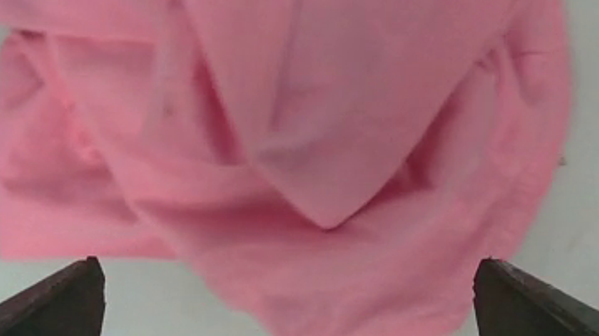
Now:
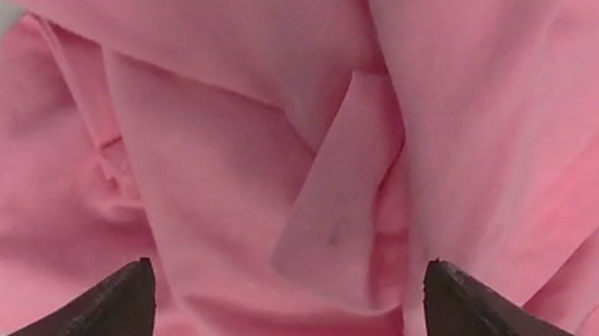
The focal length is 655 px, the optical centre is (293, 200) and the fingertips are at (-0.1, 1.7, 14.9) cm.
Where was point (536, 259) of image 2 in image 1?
[402, 123]
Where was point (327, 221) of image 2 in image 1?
[158, 97]
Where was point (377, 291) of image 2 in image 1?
[224, 149]
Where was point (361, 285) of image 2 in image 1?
[206, 143]
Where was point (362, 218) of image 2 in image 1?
[185, 92]
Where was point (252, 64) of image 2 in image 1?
[127, 18]
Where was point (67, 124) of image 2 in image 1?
[41, 96]
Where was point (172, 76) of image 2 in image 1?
[91, 42]
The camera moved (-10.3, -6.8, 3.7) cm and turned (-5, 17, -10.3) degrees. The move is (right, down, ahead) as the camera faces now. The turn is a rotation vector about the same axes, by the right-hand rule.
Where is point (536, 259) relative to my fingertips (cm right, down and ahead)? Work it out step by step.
Match in image 1: (402, 123)
Lens distortion: small
Corrected for the turn = (402, 123) rotated by (5, -17, 10.3) degrees = (225, 68)
Shift in x = 225 − 536 = -311 px
Pixels from centre = 225 − 293 = -68 px
Depth = (focal length × move right − pixels from centre × move ahead) / shift = (655 × (-10.3) − (-68) × 3.7) / (-311) = (-6746.5 − (-251.6)) / (-311) = -6494.9 / (-311) = 20.9 cm
Right of the camera = (x − centre x) × depth / focal length = (536 − 293) × 20.9 / 655 = 7.8 cm
Down from the camera = (y − centre y) × depth / focal length = (259 − 200) × 20.9 / 655 = 1.9 cm
From the fingertips = (right, down, depth) − fingertips = (7.8, 1.9, 20.9) − (-0.1, 1.7, 14.9) = (7.9, 0.2, 6.0) cm
Would closing now pinch that exact spot? no
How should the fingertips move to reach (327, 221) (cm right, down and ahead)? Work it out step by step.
Match in image 1: (158, 97)
Lens distortion: small
Corrected for the turn = (158, 97) rotated by (5, -17, 10.3) degrees = (-39, -22)
Shift in x = -39 − 327 = -366 px
Pixels from centre = -39 − 293 = -332 px
Depth = (focal length × move right − pixels from centre × move ahead) / shift = (655 × (-10.3) − (-332) × 3.7) / (-366) = (-6746.5 − (-1228.4)) / (-366) = -5518.1 / (-366) = 15.1 cm
Right of the camera = (x − centre x) × depth / focal length = (327 − 293) × 15.1 / 655 = 0.8 cm
Down from the camera = (y − centre y) × depth / focal length = (221 − 200) × 15.1 / 655 = 0.5 cm
From the fingertips = (right, down, depth) − fingertips = (0.8, 0.5, 15.1) − (-0.1, 1.7, 14.9) = (0.9, -1.2, 0.2) cm
Would closing now pinch that exact spot? maybe
